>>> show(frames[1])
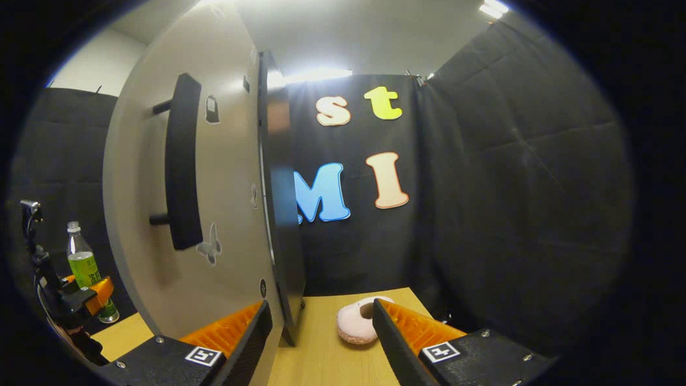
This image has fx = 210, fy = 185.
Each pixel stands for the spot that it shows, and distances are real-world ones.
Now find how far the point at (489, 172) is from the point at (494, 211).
17.5 centimeters.
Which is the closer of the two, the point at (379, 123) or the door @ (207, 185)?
The door @ (207, 185).
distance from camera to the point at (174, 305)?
9.5 centimeters.
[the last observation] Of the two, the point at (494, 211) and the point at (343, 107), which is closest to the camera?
The point at (494, 211).
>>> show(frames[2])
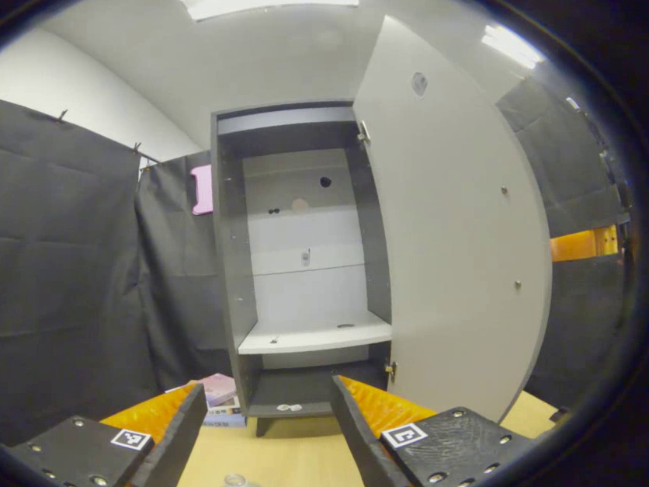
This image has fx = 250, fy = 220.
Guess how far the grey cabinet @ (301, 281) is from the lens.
77.3 centimeters.
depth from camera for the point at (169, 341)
91.5 centimeters.
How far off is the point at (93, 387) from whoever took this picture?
50.1 centimeters.
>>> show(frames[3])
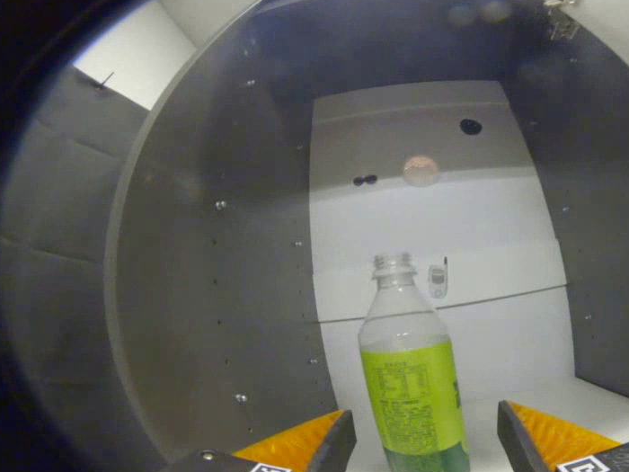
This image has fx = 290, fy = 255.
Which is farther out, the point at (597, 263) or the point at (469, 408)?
The point at (469, 408).
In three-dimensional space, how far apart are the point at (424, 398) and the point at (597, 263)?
27.5 centimeters.
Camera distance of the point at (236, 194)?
25.9 centimeters.
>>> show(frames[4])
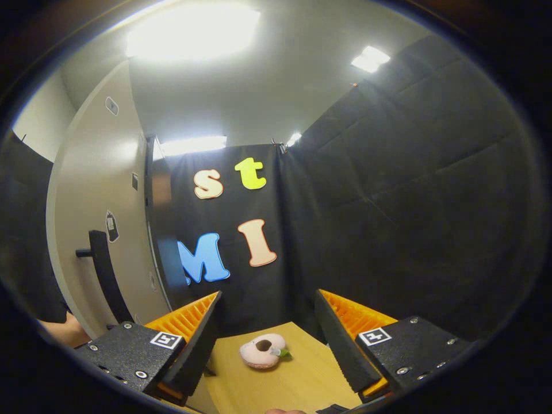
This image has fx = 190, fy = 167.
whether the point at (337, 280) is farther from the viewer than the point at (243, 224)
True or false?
False.
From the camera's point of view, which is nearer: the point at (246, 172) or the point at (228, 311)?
The point at (228, 311).
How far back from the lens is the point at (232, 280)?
88.4 centimeters.
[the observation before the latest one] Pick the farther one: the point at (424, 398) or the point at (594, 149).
The point at (594, 149).
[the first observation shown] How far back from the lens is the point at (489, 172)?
68.8 centimeters.
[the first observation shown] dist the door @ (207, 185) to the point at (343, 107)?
107.3 centimeters.
